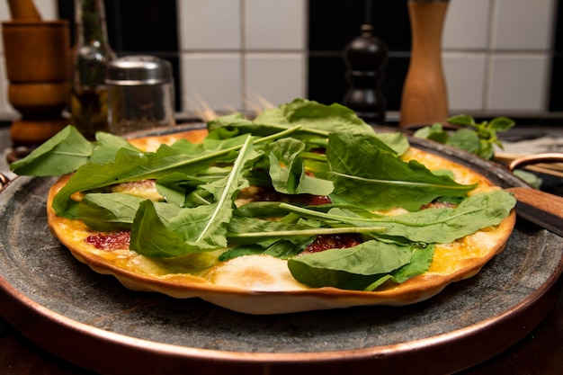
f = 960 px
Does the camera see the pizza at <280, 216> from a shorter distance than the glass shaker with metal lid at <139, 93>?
Yes
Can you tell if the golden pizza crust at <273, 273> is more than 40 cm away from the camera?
Yes
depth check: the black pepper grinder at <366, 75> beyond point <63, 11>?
No
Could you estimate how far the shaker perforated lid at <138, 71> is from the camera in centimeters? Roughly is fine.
98 cm
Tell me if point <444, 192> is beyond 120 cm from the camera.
No
